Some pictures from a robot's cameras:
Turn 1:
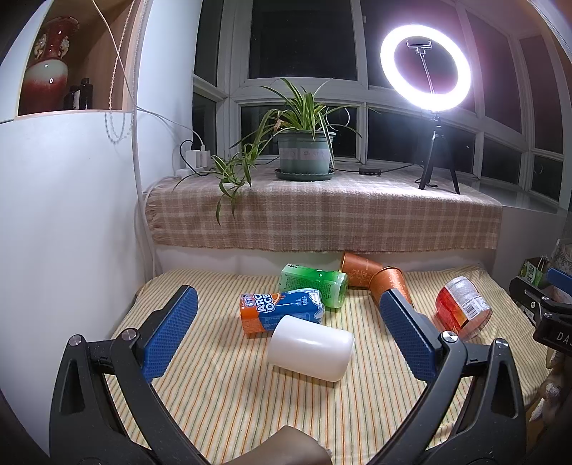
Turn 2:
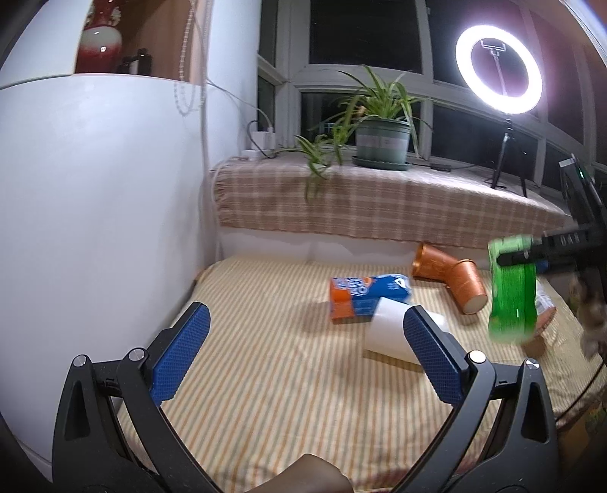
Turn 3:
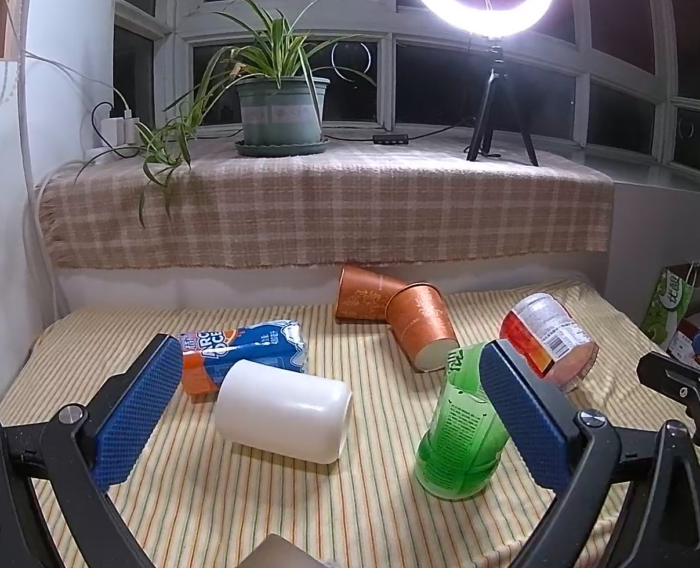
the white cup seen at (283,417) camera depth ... 9.6 inches
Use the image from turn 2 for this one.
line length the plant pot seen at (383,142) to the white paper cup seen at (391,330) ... 15.9 inches
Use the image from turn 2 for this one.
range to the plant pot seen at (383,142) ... 18.5 inches
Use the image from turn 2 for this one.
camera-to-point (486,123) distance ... 33.4 inches
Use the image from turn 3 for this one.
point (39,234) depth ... 14.7 inches
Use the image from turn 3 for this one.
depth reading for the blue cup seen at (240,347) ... 12.4 inches
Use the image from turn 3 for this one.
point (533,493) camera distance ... 9.2 inches
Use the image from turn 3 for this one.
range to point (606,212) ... 20.2 inches
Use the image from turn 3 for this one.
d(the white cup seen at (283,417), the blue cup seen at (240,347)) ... 3.8 inches
